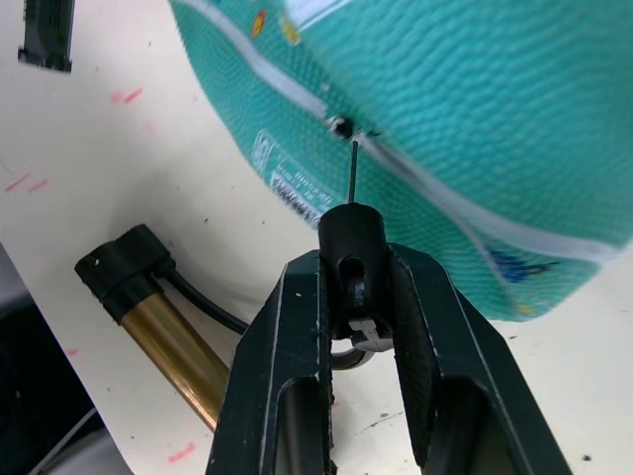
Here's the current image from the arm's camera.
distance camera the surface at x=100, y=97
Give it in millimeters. About 244 millimeters.
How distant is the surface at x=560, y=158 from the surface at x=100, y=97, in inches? Around 10.3 inches.
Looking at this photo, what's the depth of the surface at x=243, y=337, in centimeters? Its depth is about 6.9 centimeters.
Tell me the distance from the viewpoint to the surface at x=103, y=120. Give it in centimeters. Approximately 24.4 centimeters.
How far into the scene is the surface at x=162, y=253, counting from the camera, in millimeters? 228 millimeters, roughly.
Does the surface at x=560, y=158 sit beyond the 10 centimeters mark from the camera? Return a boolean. false
